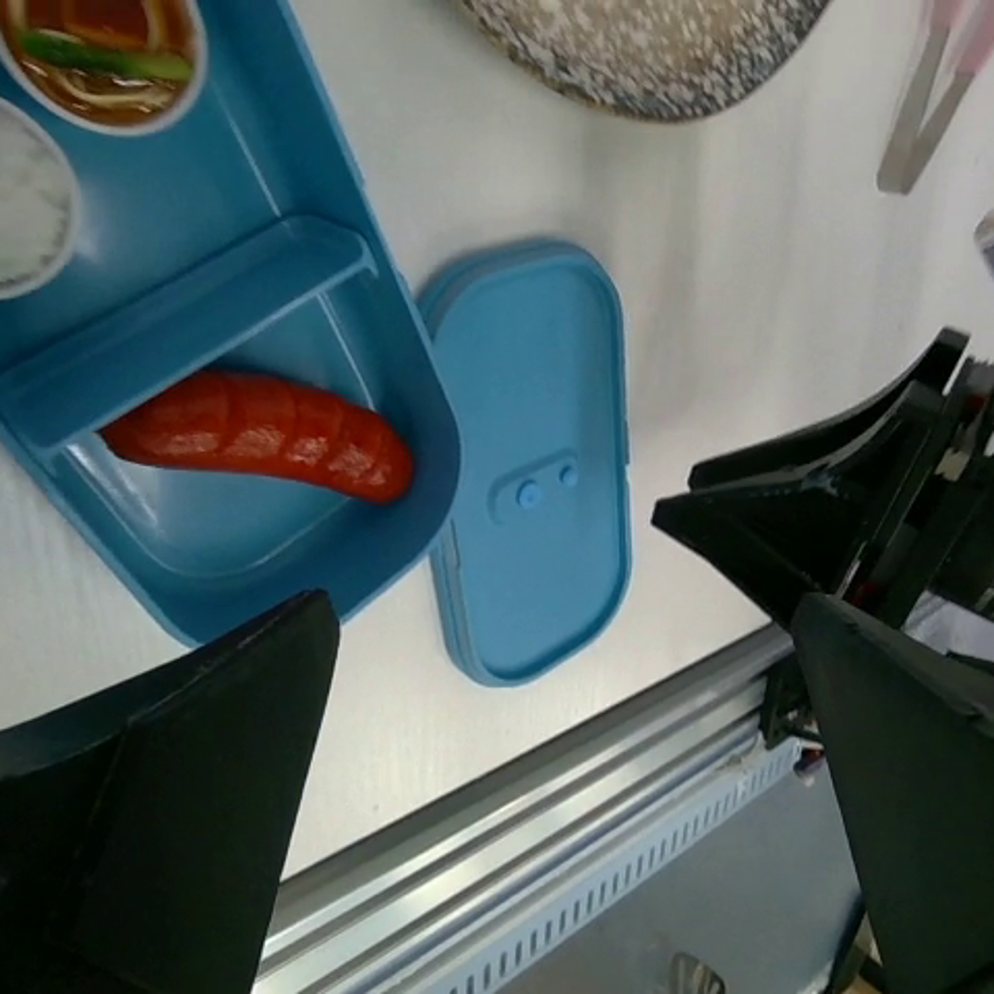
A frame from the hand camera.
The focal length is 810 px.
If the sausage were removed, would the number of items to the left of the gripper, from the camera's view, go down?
yes
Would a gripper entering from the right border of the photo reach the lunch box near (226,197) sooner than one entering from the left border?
no
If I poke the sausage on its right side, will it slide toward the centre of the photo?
no
